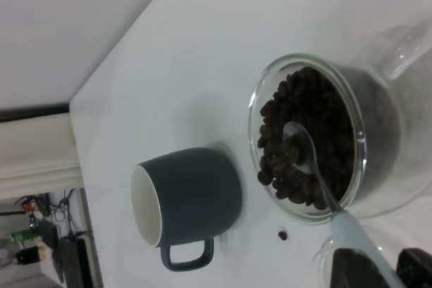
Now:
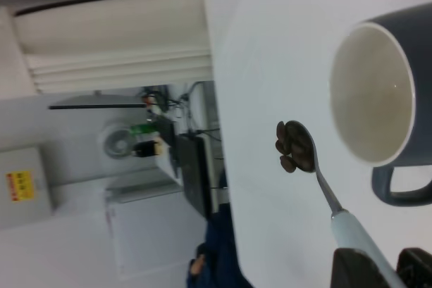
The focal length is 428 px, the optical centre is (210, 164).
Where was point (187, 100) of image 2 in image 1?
[66, 204]
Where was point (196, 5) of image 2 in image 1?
[65, 128]
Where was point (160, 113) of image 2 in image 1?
[42, 217]
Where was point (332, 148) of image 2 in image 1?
hidden
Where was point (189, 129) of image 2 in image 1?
[71, 232]
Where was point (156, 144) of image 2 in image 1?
[39, 249]
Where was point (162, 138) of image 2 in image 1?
[45, 242]
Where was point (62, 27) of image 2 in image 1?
out of view
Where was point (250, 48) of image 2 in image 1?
[107, 164]
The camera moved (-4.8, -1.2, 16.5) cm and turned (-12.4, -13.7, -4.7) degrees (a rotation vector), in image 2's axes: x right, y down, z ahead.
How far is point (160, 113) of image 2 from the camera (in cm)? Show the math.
In image 1: (42, 217)
Lens distortion: small
Corrected for the turn = (42, 217) rotated by (12.4, 13.7, 4.7) degrees = (152, 114)
Disparity in x = 152 − 160 = -8 px, too small to triangulate
Depth by eye ≈ 203.7 cm
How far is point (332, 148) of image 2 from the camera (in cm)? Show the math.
In image 1: hidden, so can't triangulate
Depth by eye ≈ 44.0 cm
